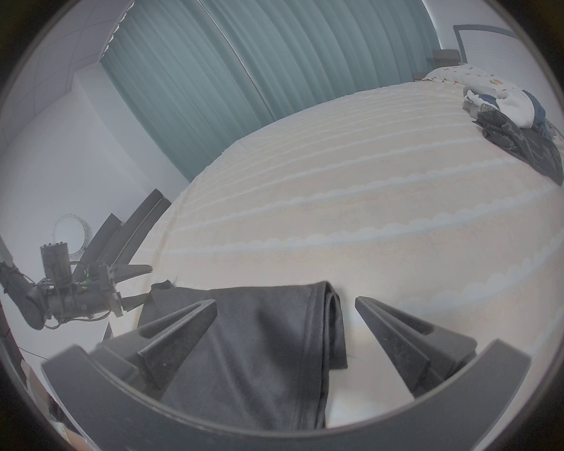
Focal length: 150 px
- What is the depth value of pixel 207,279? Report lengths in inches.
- 8.3 in
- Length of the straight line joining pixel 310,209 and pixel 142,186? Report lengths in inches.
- 95.7 in
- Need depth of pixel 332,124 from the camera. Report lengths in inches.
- 16.4 in
